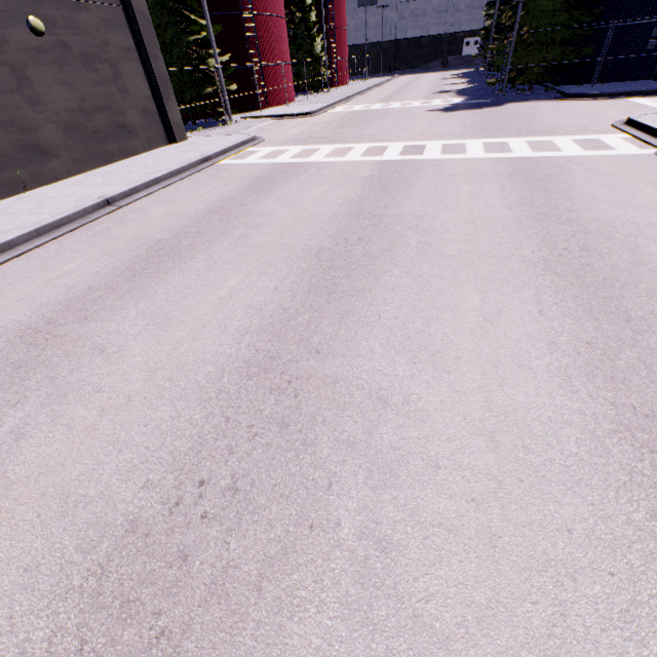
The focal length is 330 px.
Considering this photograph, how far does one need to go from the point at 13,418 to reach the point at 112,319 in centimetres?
177

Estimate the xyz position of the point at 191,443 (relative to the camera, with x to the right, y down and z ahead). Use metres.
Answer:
(-1.32, 1.11, 3.15)

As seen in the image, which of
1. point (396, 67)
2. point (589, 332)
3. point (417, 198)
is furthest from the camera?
point (396, 67)

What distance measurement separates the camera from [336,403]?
3377 mm

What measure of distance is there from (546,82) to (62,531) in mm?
34356

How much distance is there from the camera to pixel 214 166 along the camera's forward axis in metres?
12.7

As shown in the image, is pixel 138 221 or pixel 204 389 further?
pixel 138 221

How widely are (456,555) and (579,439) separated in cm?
154

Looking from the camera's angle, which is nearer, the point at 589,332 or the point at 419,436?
the point at 419,436

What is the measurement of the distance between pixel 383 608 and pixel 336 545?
1.52 feet

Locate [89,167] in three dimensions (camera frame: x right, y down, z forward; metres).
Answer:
(-9.23, -6.21, 12.70)

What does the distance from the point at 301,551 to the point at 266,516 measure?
15.0 inches

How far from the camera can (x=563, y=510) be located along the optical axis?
244 cm

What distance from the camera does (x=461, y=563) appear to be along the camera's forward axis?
224 centimetres

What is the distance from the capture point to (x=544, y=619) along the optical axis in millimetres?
1989

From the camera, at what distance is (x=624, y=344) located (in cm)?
368

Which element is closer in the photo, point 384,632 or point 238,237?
point 384,632

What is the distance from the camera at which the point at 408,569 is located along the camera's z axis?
224 cm

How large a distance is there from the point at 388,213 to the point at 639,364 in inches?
209

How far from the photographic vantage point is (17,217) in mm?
8680

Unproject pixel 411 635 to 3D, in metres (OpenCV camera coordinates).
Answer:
(0.50, 1.86, 1.98)

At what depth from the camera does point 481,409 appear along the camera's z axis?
3.18 meters

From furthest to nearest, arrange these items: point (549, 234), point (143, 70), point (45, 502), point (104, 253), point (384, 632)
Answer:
point (143, 70) → point (104, 253) → point (549, 234) → point (45, 502) → point (384, 632)
